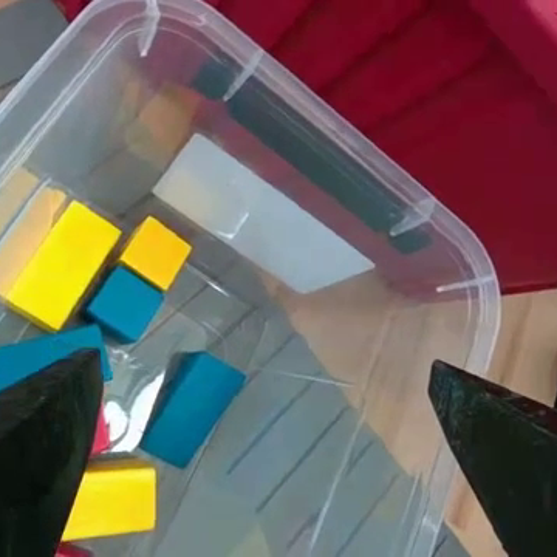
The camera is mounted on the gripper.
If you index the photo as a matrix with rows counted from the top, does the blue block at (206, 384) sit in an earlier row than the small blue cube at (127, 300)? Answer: no
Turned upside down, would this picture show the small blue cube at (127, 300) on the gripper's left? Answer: no
